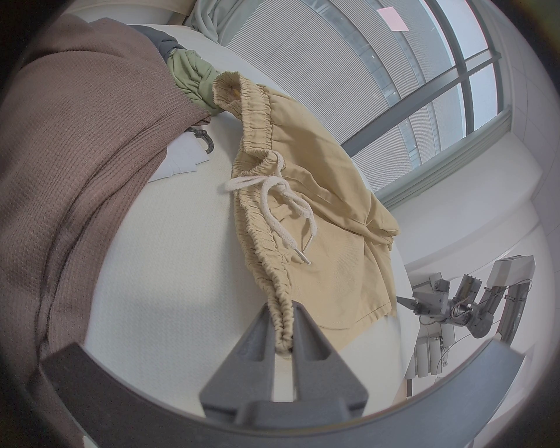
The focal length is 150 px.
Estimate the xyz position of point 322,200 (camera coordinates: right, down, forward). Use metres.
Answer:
(0.057, -0.032, 0.197)

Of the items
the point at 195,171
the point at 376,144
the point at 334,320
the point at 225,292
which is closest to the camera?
the point at 225,292

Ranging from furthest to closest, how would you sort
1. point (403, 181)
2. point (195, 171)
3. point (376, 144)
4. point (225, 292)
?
point (403, 181), point (376, 144), point (195, 171), point (225, 292)

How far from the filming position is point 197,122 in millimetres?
119

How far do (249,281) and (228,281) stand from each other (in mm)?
16

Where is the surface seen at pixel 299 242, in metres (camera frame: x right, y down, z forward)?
(0.019, 0.018, 0.148)

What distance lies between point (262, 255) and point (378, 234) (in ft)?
0.95

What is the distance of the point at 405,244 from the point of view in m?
1.54

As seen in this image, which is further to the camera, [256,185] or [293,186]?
[293,186]

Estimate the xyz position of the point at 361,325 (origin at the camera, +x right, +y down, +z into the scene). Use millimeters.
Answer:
(111, 136, 166)

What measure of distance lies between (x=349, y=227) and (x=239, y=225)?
19.1 cm

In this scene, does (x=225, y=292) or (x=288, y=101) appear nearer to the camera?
(x=225, y=292)

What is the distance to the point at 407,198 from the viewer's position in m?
1.55

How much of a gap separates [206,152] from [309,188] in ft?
0.40

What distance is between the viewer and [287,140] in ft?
0.46

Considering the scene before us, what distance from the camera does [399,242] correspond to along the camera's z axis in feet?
5.23

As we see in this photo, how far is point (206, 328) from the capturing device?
0.233 feet

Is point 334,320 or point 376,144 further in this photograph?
point 376,144

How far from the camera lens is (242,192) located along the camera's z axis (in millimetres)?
122

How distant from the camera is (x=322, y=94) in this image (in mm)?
931

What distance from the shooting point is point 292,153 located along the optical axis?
0.15m

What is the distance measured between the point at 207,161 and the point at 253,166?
44 mm

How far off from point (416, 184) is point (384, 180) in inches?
16.23
